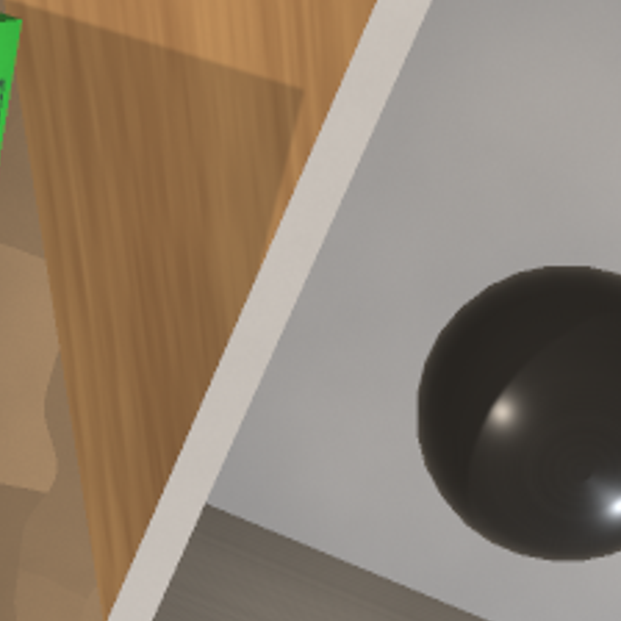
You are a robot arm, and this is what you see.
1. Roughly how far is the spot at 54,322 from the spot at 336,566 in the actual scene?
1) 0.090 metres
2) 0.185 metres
1)
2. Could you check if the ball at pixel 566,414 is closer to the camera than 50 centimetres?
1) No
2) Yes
2)
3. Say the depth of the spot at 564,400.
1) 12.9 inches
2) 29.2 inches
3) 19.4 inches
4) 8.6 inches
4)
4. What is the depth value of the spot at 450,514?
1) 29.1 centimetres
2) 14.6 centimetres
1)
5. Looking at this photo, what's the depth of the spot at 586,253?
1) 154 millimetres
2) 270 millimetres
2)
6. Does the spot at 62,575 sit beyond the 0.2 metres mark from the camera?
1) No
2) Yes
2)
